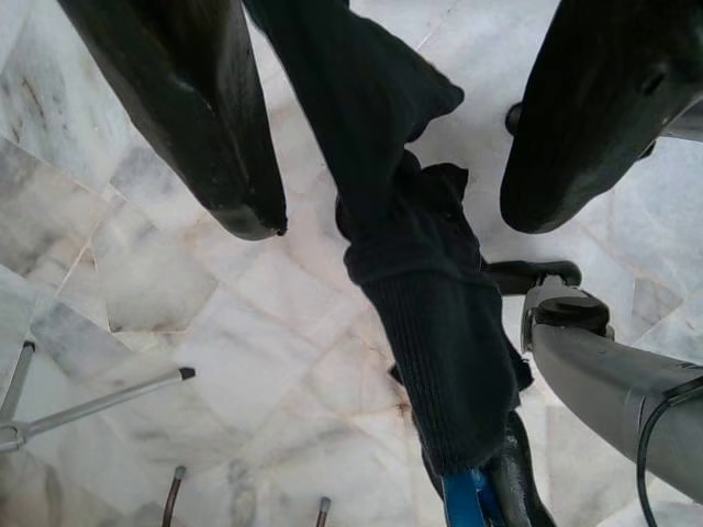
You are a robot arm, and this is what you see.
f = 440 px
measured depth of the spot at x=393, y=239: 3.5 inches.
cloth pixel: x=416, y=275
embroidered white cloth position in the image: No embroidered white cloth visible.
